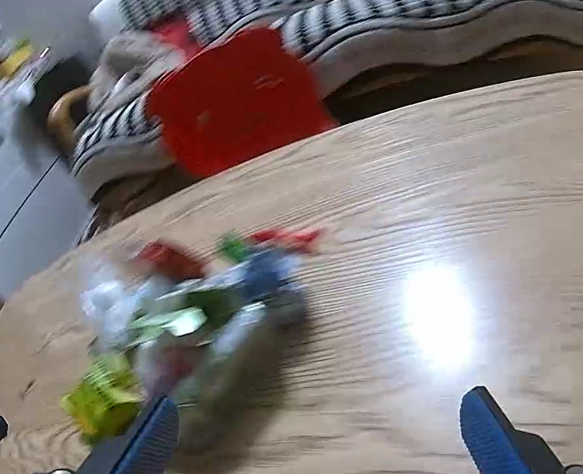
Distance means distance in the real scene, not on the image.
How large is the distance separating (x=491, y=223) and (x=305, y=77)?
0.614m

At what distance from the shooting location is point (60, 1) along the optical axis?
55.57 inches

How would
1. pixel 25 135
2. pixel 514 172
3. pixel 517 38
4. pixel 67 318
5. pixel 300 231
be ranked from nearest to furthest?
pixel 514 172 < pixel 300 231 < pixel 67 318 < pixel 517 38 < pixel 25 135

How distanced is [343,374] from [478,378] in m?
0.091

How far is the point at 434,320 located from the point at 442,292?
0.080ft

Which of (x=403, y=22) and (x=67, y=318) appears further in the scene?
(x=403, y=22)

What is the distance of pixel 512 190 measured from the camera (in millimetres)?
311

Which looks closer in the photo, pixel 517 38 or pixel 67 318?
pixel 67 318

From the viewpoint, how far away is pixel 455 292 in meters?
0.267

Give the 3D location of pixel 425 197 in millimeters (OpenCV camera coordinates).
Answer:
(121, -38, 350)

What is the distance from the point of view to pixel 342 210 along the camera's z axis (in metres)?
0.387

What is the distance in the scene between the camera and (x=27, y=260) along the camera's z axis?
1.372 metres

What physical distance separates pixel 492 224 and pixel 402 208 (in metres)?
0.084

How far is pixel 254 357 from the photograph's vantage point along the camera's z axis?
30.4cm

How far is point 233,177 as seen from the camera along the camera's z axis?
53.7 cm

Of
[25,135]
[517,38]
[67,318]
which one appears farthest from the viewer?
[25,135]

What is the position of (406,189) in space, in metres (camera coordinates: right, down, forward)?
(0.108, -0.046, 0.368)

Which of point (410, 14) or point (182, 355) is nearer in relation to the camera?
point (182, 355)

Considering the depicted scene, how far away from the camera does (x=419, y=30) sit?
0.848 m

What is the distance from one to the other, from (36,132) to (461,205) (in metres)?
1.877

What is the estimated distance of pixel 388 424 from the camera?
0.220 meters

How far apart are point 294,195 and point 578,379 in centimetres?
33.3

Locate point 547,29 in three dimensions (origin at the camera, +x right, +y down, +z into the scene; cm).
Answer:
(63.6, -56.5, 78.3)
